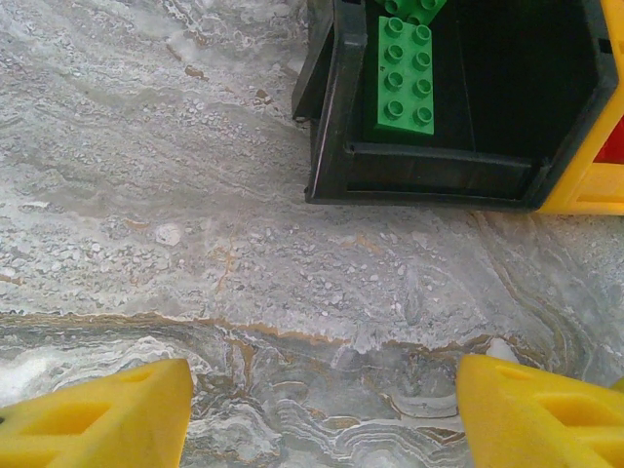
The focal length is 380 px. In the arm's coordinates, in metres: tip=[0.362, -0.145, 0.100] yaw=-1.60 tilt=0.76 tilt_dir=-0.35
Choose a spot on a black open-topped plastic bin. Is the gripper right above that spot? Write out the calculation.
Black open-topped plastic bin: pixel (429, 175)
Going straight down, the gripper lands at: (268, 360)
Gap right in the picture ≈ 0.063 m
Gap up in the picture ≈ 0.079 m
Picture right, in the arm's axes = (cos(yaw), sin(yaw)) = (cos(-1.60), sin(-1.60)) = (-0.029, -1.000)
Picture up, in the arm's axes = (-sin(yaw), cos(yaw)) = (1.000, -0.029)
Move = gap right × picture right + gap up × picture up = 0.063 × (-0.029, -1.000) + 0.079 × (1.000, -0.029) = (0.077, -0.065) m
New position = tip + move = (0.362, -0.145) + (0.077, -0.065) = (0.439, -0.210) m
Length of the move = √(0.077² + (-0.065)²) = 0.101 m
Lined up (within 0.02 m)? 0.101 ≥ 0.02, so no
